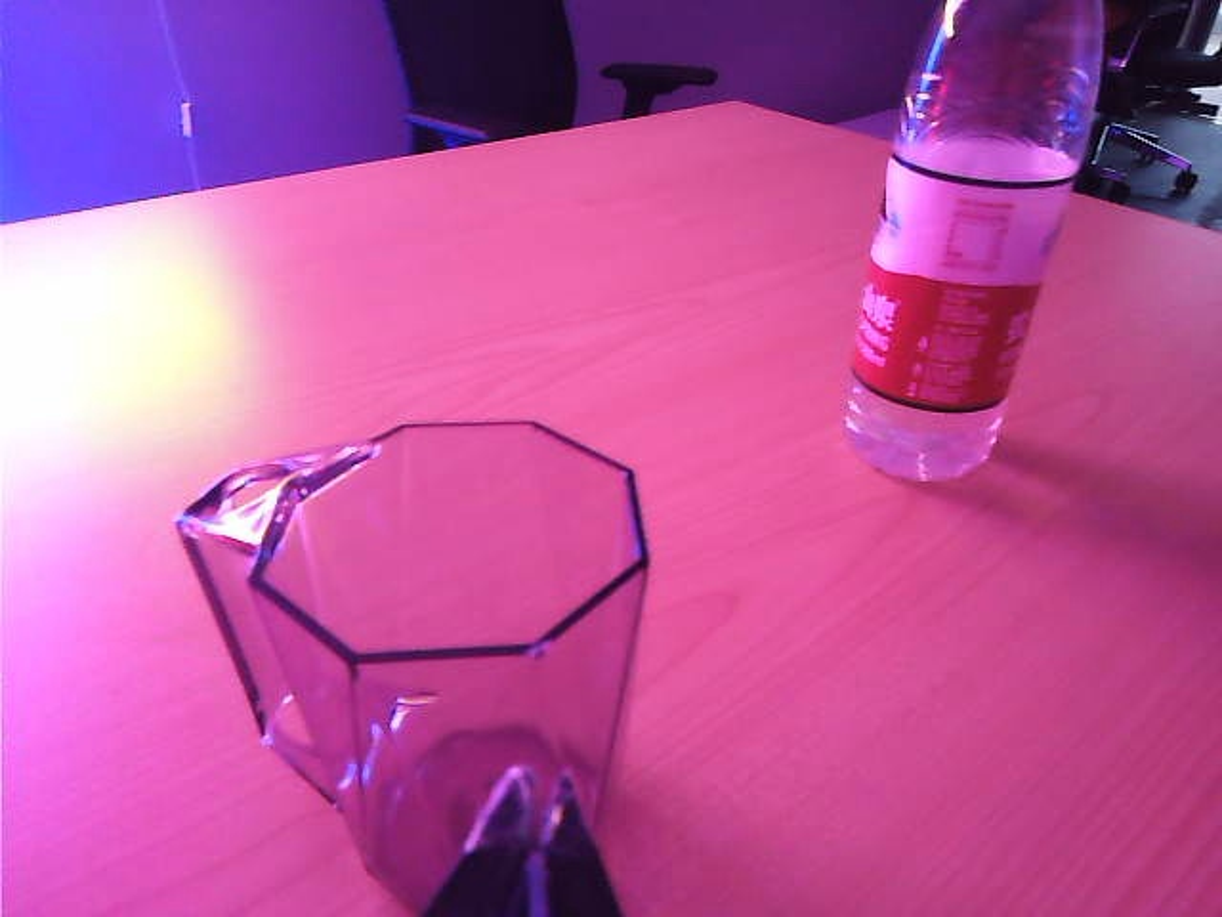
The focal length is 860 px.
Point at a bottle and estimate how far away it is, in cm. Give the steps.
Pixel: (1003, 85)
Opposite edges: (883, 210), (1048, 250)
Apparent size = sqrt((1048 - 883)**2 + (250 - 210)**2) = 170 px
Physical size ~ 5.9 cm
Distance from the camera = focal length * physical size / apparent size = 860 * 5.9 / 170 = 29.8 cm
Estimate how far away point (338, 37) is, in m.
1.787
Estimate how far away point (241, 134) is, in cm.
175.3
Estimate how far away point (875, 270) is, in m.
0.338
